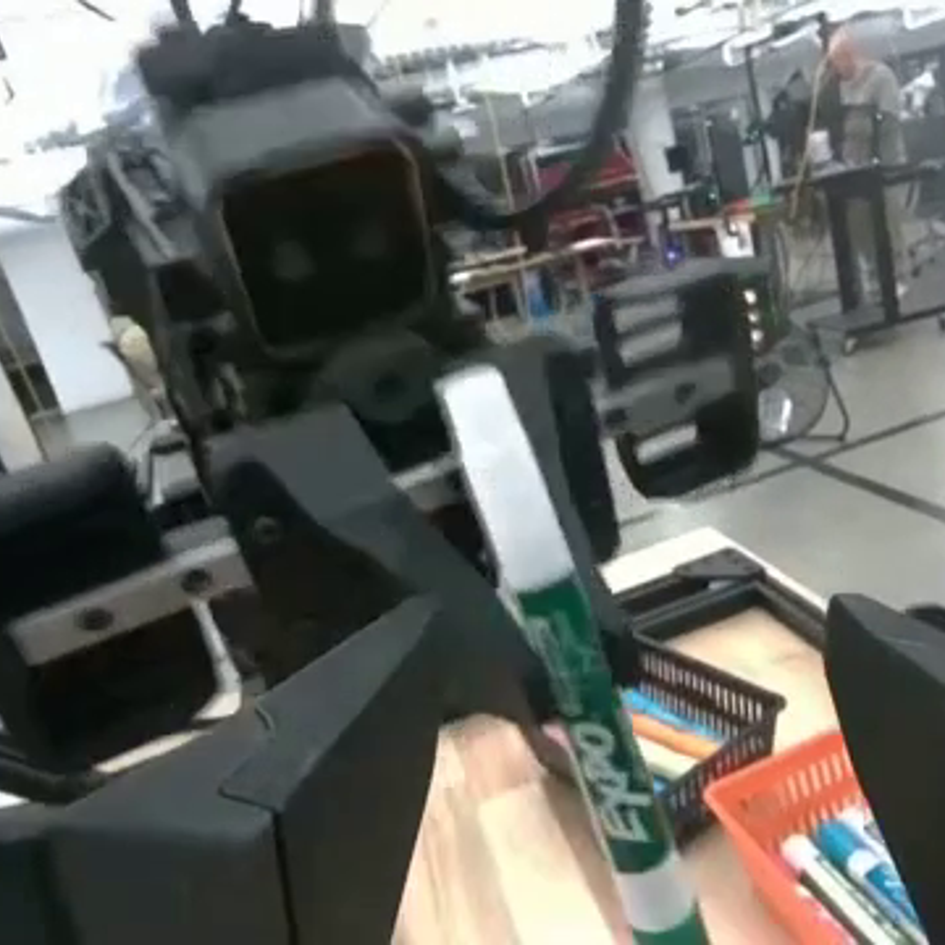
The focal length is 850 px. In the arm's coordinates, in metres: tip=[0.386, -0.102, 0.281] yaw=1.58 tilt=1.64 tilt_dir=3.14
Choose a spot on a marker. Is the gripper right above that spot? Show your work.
Marker: pixel (555, 654)
Going straight down, the gripper lands at: (661, 794)
Error right in the image ~ -0.011 m
Error up in the image ~ 0.006 m
Image right, in the arm's axes = (cos(yaw), sin(yaw)) = (cos(1.58), sin(1.58)) = (-0.009, 1.000)
Image up, in the arm's axes = (-sin(yaw), cos(yaw)) = (-1.000, -0.009)
Move = error right * image right + error up * image up = -0.011 * (-0.009, 1.000) + 0.006 * (-1.000, -0.009) = (-0.006, -0.011) m
Target = tip + move = (0.386, -0.102) + (-0.006, -0.011) = (0.380, -0.113) m
Distance to move = sqrt((-0.006)**2 + (-0.011)**2) = 0.013 m
Lined up (within 0.02 m)? 0.013 < 0.02, so yes
